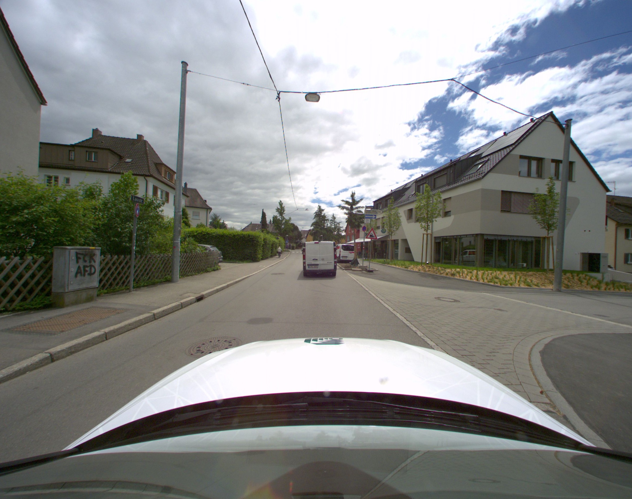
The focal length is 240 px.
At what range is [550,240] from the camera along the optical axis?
51.8ft

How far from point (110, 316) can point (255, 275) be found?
28.3ft

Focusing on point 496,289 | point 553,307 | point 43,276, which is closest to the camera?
point 43,276

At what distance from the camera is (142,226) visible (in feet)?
24.8

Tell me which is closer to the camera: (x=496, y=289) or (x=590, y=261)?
(x=496, y=289)

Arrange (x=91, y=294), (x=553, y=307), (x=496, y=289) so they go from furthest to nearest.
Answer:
(x=496, y=289), (x=553, y=307), (x=91, y=294)

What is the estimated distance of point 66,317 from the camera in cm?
461

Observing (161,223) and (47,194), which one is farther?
(161,223)

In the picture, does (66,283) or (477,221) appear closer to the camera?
(66,283)

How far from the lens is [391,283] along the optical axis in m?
11.4

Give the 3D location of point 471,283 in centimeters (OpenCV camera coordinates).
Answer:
(841, 195, 1313)

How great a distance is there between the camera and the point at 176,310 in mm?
6163

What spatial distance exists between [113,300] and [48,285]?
1.21 m

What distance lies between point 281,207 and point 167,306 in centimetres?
6056

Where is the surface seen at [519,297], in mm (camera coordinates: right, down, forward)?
(8168, 2002, 9683)

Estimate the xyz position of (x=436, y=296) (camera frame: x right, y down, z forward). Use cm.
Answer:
(416, 172, 851)

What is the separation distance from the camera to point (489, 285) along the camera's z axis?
42.7 feet

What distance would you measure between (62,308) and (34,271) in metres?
0.91

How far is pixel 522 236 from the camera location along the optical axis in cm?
1908

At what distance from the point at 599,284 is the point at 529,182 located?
28.7 ft

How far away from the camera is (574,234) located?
65.4 ft

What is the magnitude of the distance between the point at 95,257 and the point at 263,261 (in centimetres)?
1796

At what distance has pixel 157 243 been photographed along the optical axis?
997 cm
